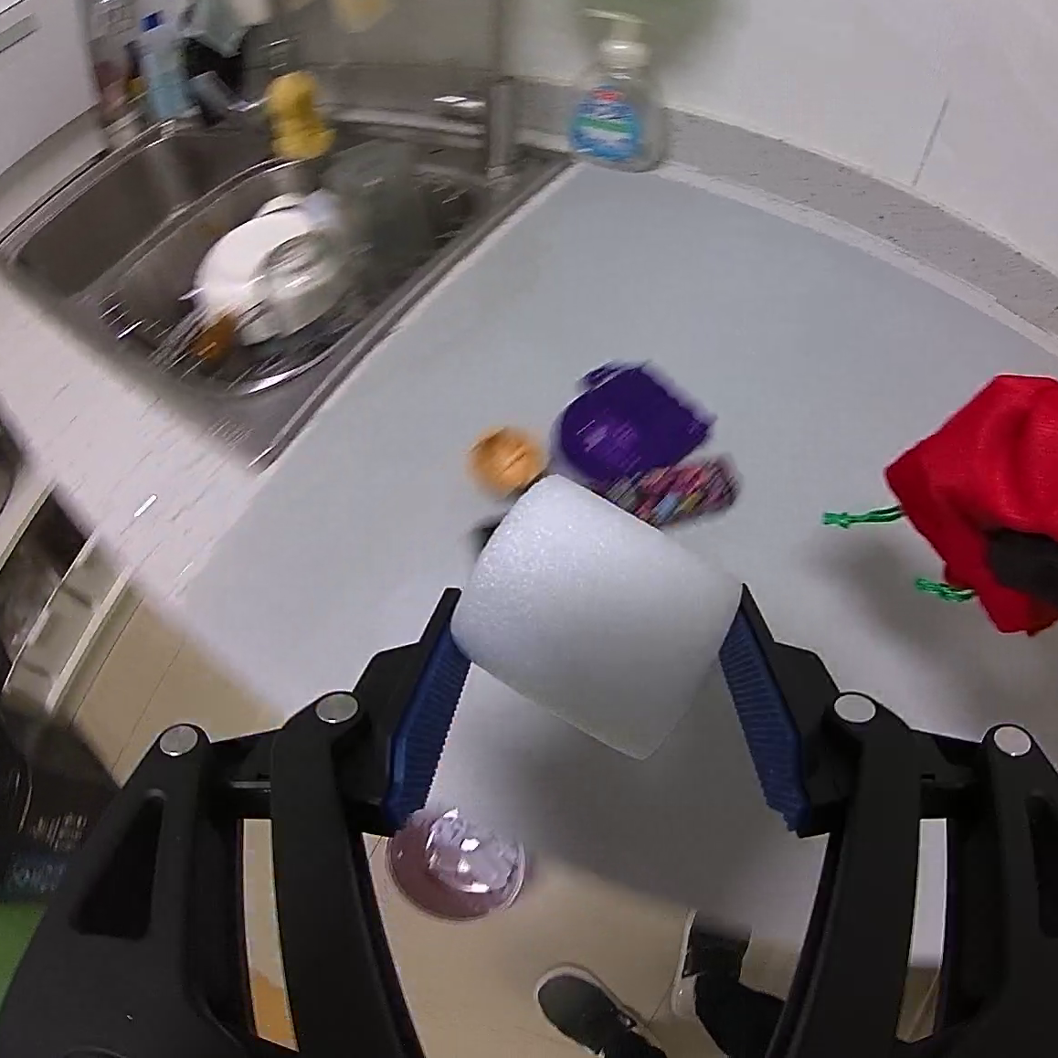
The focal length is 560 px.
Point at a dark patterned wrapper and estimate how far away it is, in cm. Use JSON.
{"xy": [682, 487], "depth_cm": 25.6}
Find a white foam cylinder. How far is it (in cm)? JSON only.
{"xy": [591, 618], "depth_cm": 9.2}
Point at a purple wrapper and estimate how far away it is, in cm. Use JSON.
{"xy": [628, 428], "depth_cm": 28.9}
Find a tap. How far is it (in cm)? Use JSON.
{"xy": [491, 54], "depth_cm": 46.6}
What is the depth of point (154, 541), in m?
0.23
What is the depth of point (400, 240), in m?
0.41
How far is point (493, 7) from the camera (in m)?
0.42
